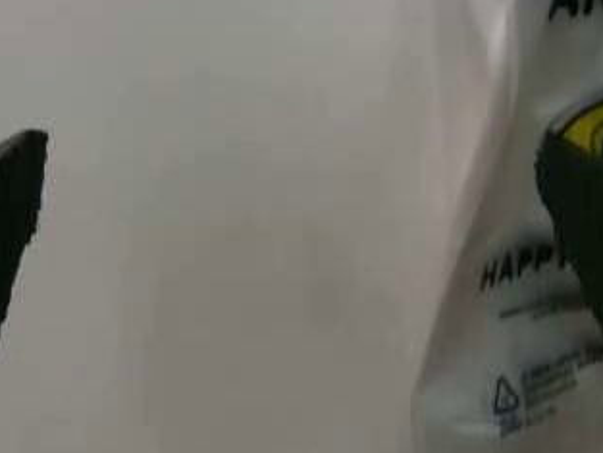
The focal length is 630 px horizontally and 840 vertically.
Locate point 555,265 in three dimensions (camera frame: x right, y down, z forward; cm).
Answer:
(17.0, 1.8, 44.1)

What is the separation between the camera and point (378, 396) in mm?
459

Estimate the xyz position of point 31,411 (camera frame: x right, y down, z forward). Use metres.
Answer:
(-0.184, 0.095, 0.417)

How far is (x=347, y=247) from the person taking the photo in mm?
425

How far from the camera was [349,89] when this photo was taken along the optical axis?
0.396 metres

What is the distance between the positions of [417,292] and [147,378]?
0.623ft

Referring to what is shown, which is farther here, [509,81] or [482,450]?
[482,450]

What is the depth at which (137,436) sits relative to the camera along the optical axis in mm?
436

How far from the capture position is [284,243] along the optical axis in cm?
41.6

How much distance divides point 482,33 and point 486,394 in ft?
0.619

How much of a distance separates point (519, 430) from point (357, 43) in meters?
0.222

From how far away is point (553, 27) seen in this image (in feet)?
1.312

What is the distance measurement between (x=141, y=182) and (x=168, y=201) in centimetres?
2.0

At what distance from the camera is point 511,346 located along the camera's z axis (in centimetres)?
44.2

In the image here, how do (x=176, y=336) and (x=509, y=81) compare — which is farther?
(x=176, y=336)

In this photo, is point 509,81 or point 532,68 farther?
point 532,68

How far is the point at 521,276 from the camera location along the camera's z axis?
439 millimetres

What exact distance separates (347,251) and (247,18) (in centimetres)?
13.5

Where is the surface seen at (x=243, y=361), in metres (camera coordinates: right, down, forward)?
(-0.041, 0.069, 0.434)

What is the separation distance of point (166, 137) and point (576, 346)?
29.8cm

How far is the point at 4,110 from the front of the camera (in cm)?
36.0
